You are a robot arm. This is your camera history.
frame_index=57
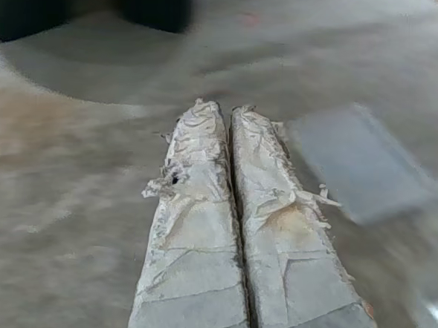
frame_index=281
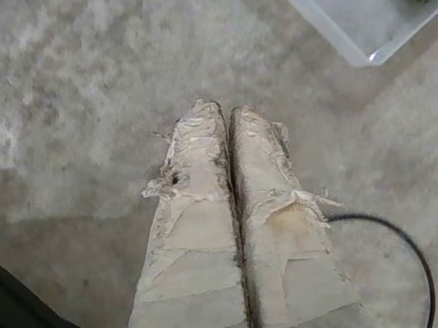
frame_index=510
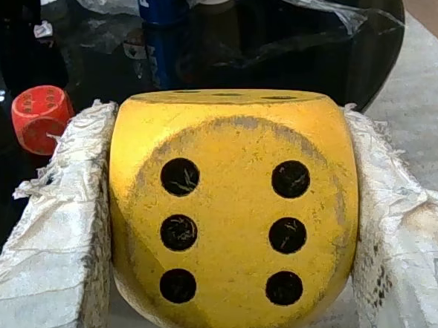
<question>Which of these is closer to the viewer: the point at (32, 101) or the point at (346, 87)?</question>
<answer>point at (32, 101)</answer>
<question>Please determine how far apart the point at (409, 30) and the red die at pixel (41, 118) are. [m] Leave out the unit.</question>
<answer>1.254</answer>
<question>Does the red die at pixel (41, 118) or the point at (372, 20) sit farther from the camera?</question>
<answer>point at (372, 20)</answer>
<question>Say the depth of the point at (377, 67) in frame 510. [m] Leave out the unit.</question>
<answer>0.529</answer>
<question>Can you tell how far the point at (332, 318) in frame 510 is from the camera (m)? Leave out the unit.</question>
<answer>0.793</answer>
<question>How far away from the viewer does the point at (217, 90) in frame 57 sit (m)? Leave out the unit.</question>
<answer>1.131</answer>
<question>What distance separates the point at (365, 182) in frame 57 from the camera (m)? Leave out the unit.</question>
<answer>0.939</answer>
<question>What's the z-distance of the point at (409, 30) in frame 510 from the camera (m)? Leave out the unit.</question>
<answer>1.396</answer>
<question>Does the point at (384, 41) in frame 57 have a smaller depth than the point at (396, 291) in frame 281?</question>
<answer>No</answer>
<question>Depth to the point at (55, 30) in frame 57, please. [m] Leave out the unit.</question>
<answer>1.335</answer>
